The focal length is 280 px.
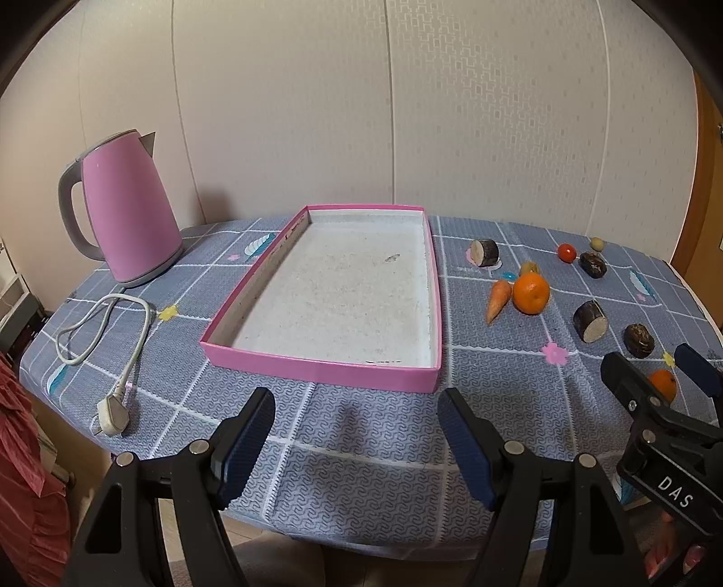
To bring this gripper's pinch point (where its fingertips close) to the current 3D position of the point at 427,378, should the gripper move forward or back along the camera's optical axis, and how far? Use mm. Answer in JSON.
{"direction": "forward", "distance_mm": 44}

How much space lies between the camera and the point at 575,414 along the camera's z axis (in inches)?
6.19

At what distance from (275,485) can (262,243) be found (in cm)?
33.7

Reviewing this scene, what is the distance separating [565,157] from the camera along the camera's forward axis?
31.3cm

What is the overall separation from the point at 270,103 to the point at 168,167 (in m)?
0.264

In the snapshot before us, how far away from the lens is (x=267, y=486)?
14.2 cm

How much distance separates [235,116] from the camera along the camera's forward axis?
0.357 meters

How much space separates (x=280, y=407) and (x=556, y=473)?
0.174 m

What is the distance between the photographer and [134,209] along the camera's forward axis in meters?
0.282

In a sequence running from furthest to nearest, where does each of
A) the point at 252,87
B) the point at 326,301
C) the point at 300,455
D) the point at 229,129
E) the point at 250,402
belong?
the point at 229,129 > the point at 252,87 > the point at 326,301 > the point at 300,455 > the point at 250,402

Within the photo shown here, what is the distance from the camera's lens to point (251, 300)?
0.913 feet

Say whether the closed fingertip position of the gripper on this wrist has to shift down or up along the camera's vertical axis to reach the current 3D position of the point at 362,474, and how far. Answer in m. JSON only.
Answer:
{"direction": "down", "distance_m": 0.063}

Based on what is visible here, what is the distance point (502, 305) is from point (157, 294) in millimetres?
427

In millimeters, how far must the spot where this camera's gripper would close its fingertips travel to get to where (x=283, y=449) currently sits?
78

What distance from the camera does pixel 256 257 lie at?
1.176 ft

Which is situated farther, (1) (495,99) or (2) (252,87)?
(2) (252,87)

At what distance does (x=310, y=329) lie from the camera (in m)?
0.246

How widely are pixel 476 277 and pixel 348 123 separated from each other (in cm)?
30.1

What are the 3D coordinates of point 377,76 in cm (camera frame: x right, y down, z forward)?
(3.1, -35.4, 29.9)

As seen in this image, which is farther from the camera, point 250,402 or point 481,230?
point 481,230

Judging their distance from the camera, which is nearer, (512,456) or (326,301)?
(512,456)

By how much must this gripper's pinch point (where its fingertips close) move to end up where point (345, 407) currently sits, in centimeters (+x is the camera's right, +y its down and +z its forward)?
(-0.8, 3.0, 5.6)

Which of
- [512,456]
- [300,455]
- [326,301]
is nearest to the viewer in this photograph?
[512,456]

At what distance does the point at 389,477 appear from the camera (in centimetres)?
14.7

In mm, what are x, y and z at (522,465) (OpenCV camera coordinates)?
(48, 43, 61)

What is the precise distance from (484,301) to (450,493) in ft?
0.630

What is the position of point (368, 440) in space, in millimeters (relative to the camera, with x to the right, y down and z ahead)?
(8, 82, 168)
